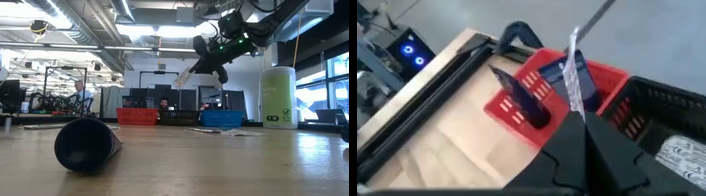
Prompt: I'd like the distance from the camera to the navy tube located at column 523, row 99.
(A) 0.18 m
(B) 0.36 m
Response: B

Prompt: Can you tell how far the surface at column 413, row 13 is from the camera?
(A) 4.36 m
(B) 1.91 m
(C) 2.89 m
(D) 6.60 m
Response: A

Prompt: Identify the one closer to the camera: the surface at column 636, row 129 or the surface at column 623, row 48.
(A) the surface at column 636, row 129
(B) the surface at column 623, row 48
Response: A

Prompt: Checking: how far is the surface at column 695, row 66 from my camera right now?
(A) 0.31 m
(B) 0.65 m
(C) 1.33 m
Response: C

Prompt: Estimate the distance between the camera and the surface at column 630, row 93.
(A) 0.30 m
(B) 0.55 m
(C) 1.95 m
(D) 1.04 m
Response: A

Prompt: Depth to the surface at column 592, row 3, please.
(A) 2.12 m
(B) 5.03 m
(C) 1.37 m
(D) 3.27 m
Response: A

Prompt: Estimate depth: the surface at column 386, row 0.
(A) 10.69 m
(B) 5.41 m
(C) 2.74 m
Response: B

